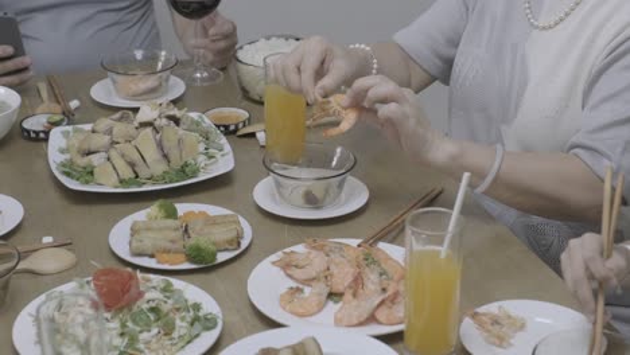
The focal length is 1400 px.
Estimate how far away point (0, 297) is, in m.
1.650
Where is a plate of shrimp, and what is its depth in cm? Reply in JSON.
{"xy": [333, 285], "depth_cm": 166.5}
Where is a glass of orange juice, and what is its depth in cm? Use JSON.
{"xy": [283, 117], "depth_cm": 199.0}
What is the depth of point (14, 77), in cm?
227.2
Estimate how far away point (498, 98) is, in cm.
204.6
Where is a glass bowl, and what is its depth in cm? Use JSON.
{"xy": [311, 175], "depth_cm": 189.7}
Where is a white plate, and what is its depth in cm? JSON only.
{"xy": [74, 184], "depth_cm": 190.1}
